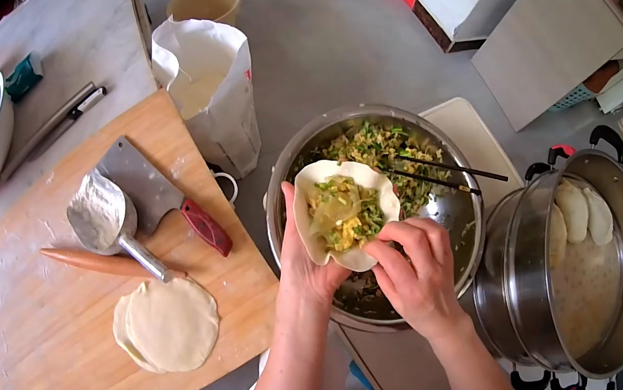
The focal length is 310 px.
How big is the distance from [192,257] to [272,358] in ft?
0.682

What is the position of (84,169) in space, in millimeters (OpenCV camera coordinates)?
(-425, -49, 470)

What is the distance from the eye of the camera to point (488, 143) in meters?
0.582

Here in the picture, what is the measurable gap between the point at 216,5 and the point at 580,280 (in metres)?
1.213

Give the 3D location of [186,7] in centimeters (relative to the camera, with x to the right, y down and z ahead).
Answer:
(-43.8, -64.3, 87.7)

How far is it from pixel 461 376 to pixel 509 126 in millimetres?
1232

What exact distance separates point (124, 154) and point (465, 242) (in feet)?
1.965

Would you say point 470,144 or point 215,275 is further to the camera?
point 470,144

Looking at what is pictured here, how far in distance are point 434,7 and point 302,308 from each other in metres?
1.364

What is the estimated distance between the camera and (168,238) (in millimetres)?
451

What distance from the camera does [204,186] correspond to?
48.7cm

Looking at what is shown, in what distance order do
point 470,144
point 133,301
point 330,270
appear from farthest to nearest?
point 470,144 → point 133,301 → point 330,270

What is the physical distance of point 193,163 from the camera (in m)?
0.495

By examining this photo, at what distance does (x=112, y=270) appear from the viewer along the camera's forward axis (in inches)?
15.96

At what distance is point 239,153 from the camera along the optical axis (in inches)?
32.77

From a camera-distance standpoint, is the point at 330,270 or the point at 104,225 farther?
the point at 104,225

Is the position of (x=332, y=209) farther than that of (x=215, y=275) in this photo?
No

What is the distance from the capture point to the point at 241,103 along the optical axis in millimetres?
679

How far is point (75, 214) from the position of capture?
433 mm

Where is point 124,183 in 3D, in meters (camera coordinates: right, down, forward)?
(-0.320, -0.020, 0.467)

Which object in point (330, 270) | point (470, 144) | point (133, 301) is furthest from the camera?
point (470, 144)

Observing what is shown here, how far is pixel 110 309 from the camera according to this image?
1.360 feet

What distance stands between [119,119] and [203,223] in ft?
0.959
